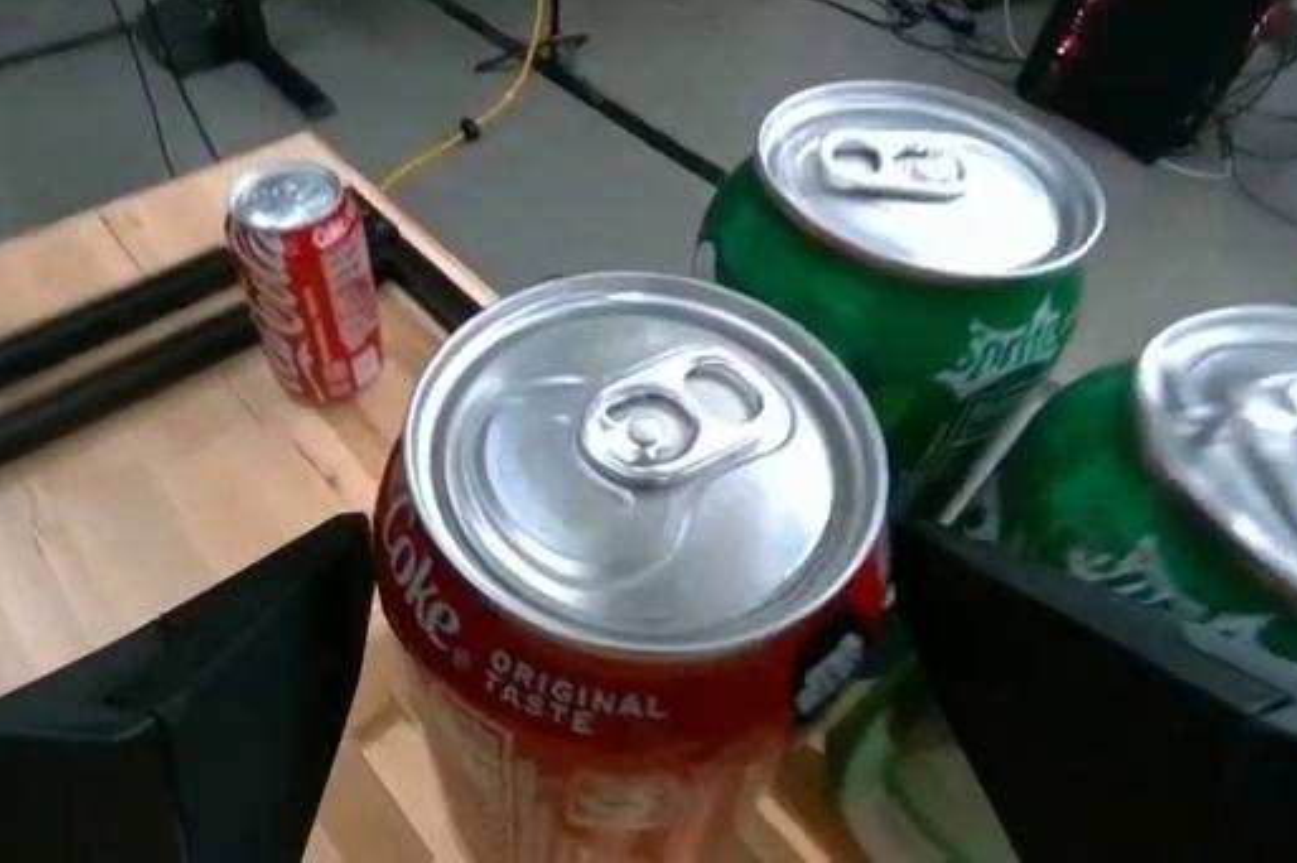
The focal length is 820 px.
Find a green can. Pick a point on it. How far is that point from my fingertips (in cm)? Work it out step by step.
Where the fingertips would meet: pixel (659, 547), depth ≈ 10.9 cm
Green can: pixel (907, 218), depth ≈ 11.9 cm
Ahead = object depth − fingertip depth = 11.9 − 10.9 = 1.0 cm
Right of the fingertips ≈ 3.7 cm
Down from the fingertips ≈ -4.6 cm
Distance = √(ahead² + right² + down²) = √(1.0² + 3.7² + (-4.6)²) = 6.0 cm
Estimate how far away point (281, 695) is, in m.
0.077
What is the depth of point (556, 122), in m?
2.246
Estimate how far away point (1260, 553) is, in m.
0.085
